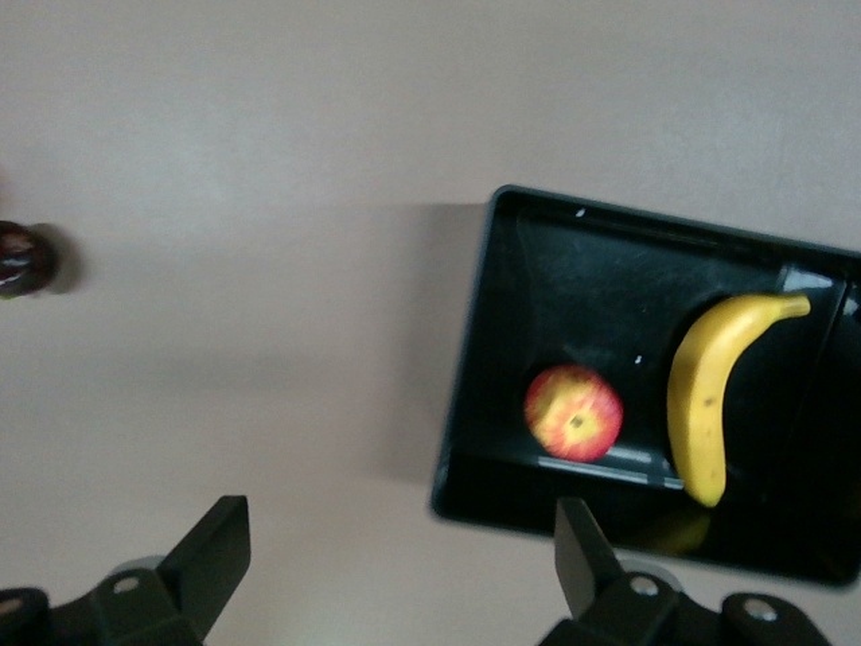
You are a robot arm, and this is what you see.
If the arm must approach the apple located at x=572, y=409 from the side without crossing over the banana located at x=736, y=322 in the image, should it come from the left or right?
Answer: Left.
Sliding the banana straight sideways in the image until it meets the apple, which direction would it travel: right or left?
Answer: Left.
